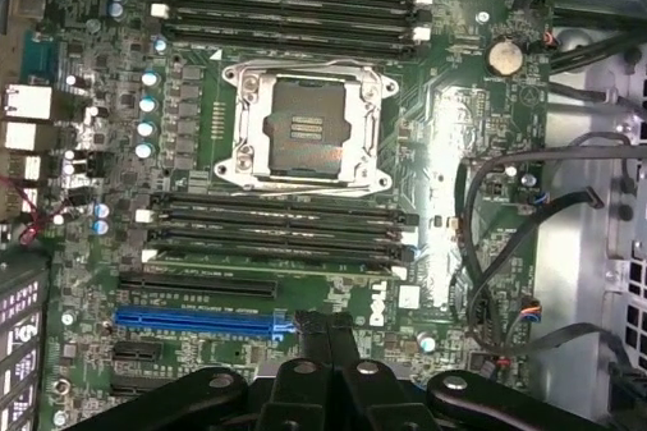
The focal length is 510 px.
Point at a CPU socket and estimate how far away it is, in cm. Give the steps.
Pixel: (308, 118)
Opposite edges: (236, 121), (378, 131)
Apparent size = sqrt((378 - 236)**2 + (131 - 121)**2) = 142 px
True size ~ 8.3 cm
Distance = focal length * true size / apparent size = 510 * 8.3 / 142 = 29.8 cm
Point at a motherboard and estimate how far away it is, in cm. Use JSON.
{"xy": [252, 165], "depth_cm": 29.2}
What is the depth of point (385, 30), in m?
0.298
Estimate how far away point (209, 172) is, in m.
0.296
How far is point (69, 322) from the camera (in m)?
0.292
